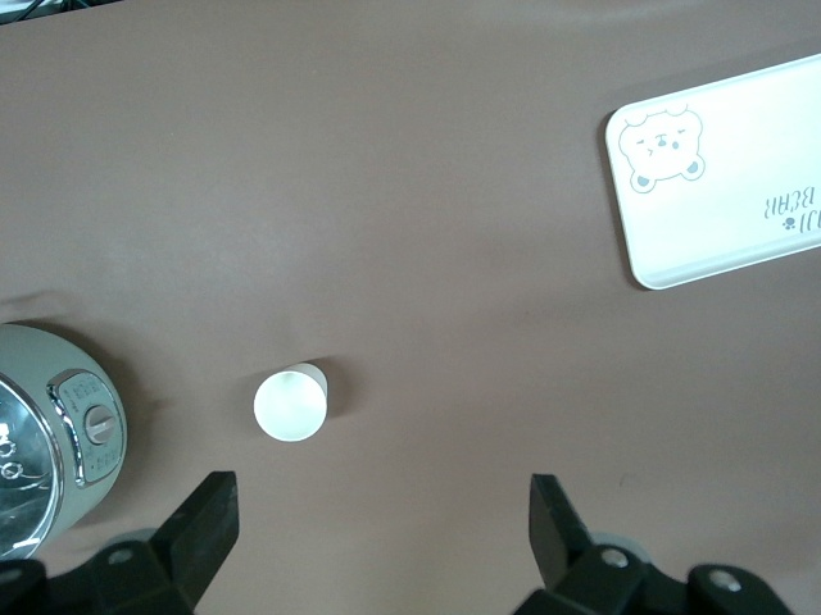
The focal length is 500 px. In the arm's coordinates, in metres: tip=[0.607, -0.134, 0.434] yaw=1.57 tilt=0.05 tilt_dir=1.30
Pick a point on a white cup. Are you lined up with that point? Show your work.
White cup: pixel (291, 397)
Where the gripper would land: (389, 328)
Offset right in the picture ≈ -0.103 m
Offset up in the picture ≈ -0.059 m
Picture right, in the arm's axes = (cos(yaw), sin(yaw)) = (cos(1.57), sin(1.57)) = (0.001, 1.000)
Picture up, in the arm's axes = (-sin(yaw), cos(yaw)) = (-1.000, 0.001)
Move = offset right * picture right + offset up * picture up = -0.103 * (0.001, 1.000) + (-0.059) * (-1.000, 0.001) = (0.059, -0.103) m
Goal = tip + move = (0.607, -0.134) + (0.059, -0.103) = (0.666, -0.237) m
Distance to move = sqrt(0.059^2 + (-0.103)^2) = 0.119 m
Lined up (within 0.02 m)? 0.119 >= 0.02, so no
